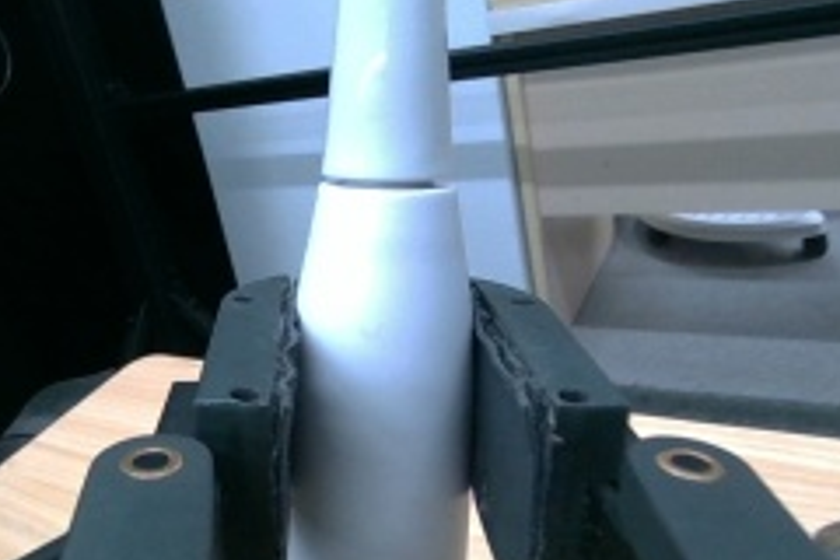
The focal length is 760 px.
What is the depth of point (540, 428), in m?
0.076
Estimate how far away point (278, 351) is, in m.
0.086
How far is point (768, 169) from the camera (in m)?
1.165
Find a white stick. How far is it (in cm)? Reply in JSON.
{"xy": [379, 530], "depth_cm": 9.4}
